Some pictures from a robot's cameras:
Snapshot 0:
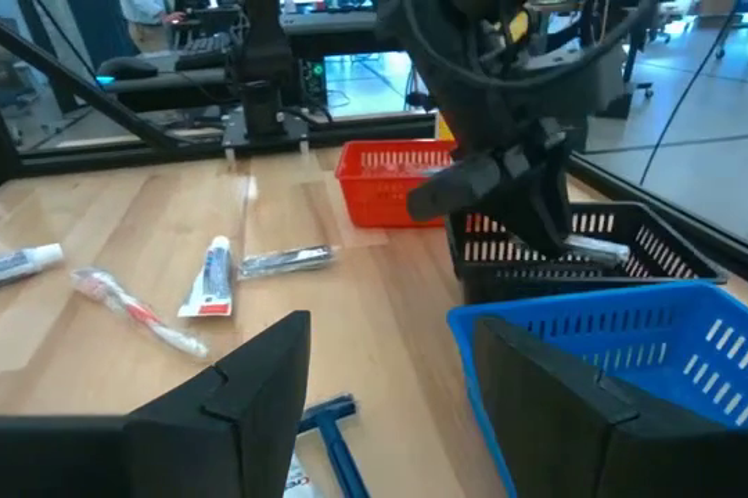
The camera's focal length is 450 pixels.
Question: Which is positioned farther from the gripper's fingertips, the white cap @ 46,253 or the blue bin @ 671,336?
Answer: The white cap.

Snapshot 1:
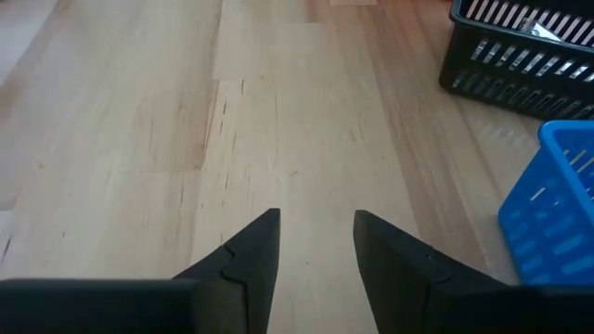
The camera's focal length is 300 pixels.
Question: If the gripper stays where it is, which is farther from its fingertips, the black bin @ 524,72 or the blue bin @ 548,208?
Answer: The black bin.

